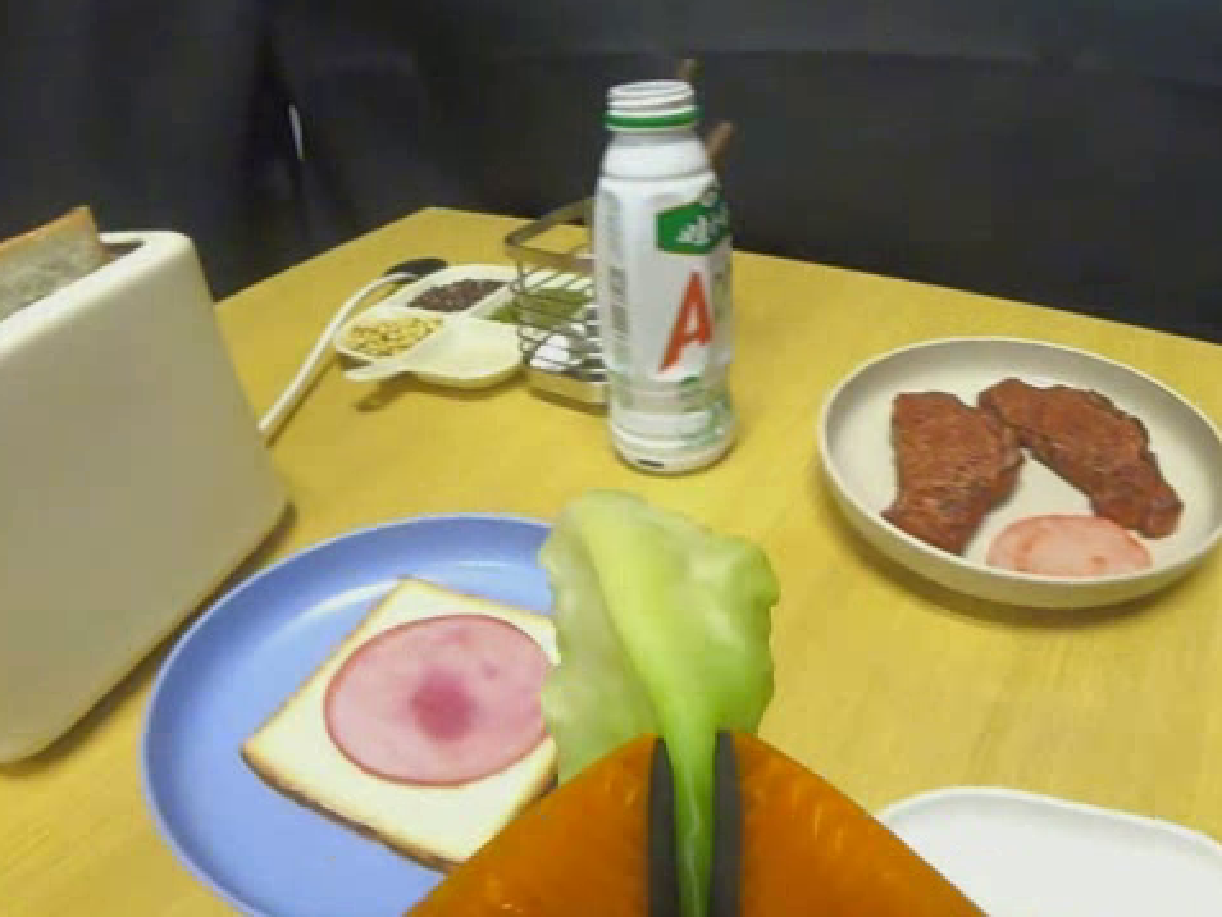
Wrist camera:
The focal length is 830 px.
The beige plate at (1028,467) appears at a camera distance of 15.0 in.
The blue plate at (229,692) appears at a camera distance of 10.1 in.
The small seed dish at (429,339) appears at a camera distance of 20.2 in.
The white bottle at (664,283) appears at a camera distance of 14.2 in.
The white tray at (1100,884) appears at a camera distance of 7.2 in.
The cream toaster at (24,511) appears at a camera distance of 8.5 in.
